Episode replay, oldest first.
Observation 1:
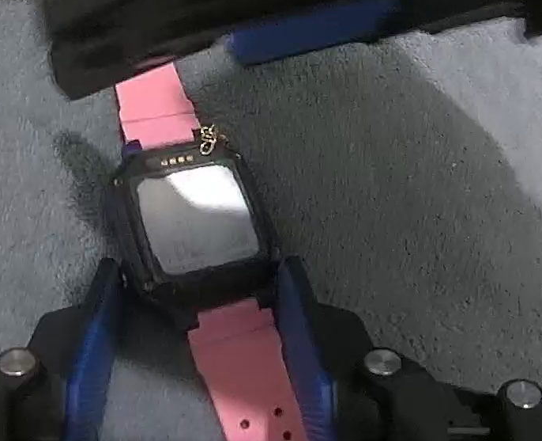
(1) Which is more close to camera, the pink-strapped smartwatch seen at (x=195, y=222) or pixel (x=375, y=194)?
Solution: Pretty sure it's the pink-strapped smartwatch seen at (x=195, y=222).
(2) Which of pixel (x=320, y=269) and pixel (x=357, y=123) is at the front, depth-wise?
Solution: Pixel (x=320, y=269) is nearer.
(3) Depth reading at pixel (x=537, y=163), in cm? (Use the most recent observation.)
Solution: Looks like 18.2 centimeters.
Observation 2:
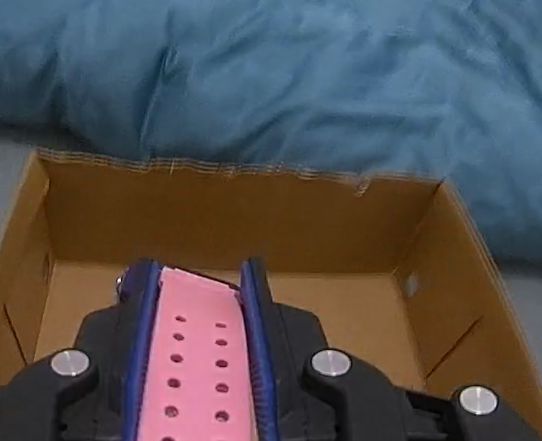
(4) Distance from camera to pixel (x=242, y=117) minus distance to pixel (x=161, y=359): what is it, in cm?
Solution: By about 30.8 centimeters.
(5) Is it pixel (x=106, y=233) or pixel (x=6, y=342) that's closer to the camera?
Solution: Pretty sure it's pixel (x=6, y=342).
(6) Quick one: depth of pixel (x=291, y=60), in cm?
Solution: The camera is 42.0 centimeters from pixel (x=291, y=60).
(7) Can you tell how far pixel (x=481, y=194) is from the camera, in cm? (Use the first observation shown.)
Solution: I'd estimate 16.6 centimeters.
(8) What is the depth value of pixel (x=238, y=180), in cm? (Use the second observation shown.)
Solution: Roughly 32.8 centimeters.
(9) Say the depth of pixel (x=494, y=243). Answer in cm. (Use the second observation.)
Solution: 42.1 centimeters.
